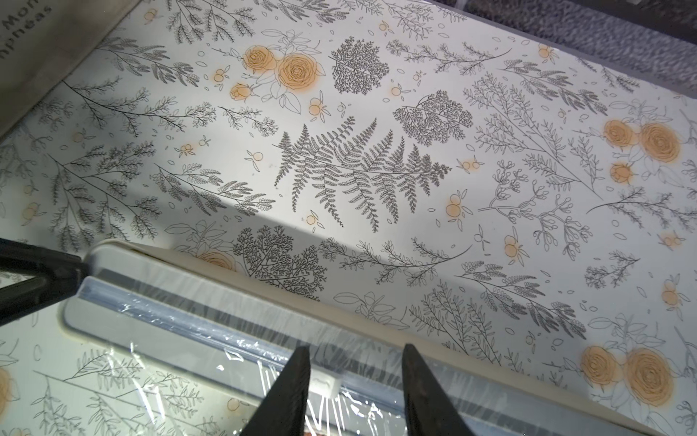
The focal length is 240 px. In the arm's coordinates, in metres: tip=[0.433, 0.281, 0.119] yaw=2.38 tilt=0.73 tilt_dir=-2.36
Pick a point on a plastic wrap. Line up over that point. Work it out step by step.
Plastic wrap: pixel (190, 324)
Spot straight below the gripper: (350, 338)
Error right in the picture ≈ -0.092 m
Error up in the picture ≈ 0.005 m
Picture right, in the arm's axes = (cos(yaw), sin(yaw)) = (cos(2.38), sin(2.38)) = (-0.724, 0.690)
Picture up, in the arm's axes = (-sin(yaw), cos(yaw)) = (-0.690, -0.724)
Move = error right · picture right + error up · picture up = -0.092 · (-0.724, 0.690) + 0.005 · (-0.690, -0.724) = (0.063, -0.067) m
Target = tip + move = (0.433, 0.281) + (0.063, -0.067) = (0.496, 0.214) m
Length of the move = √(0.063² + (-0.067)²) = 0.092 m
Lined up to begin with (within 0.02 m)? 0.092 ≥ 0.02, so no
